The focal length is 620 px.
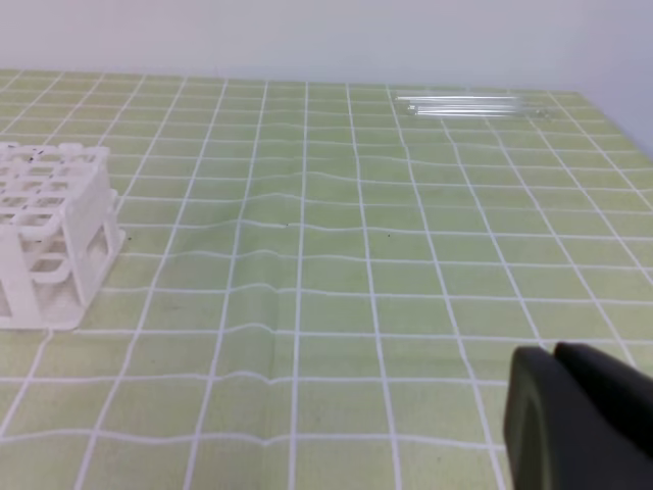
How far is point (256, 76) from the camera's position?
2.484 feet

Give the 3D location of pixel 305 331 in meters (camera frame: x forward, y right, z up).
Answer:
(0.364, -0.006, -0.040)

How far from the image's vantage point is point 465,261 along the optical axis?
0.436 m

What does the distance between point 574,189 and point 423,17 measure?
0.300 m

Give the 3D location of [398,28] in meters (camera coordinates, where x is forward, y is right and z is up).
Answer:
(0.727, 0.096, 0.273)

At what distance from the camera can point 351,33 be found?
73.0 cm

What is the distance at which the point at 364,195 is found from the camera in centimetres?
51.4

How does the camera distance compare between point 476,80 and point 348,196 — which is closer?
point 348,196

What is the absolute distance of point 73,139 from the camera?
1.905ft

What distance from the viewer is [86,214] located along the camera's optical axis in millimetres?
359

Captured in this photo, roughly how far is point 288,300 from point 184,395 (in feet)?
0.320

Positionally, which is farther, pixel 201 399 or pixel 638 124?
pixel 638 124

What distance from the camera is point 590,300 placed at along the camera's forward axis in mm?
404

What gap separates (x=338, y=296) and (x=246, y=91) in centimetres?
40.1

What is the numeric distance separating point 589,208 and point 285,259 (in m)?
0.262

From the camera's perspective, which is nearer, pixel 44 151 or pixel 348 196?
pixel 44 151

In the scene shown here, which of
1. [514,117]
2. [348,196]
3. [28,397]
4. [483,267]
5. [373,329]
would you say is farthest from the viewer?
[514,117]

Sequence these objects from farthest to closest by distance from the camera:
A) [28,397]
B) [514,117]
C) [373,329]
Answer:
[514,117] > [373,329] > [28,397]

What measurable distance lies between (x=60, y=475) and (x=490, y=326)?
9.71 inches

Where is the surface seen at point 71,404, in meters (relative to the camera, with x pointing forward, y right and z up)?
(0.308, -0.120, -0.070)

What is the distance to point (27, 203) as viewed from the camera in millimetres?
334

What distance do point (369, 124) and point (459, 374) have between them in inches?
14.62

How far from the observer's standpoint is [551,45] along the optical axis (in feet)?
2.425
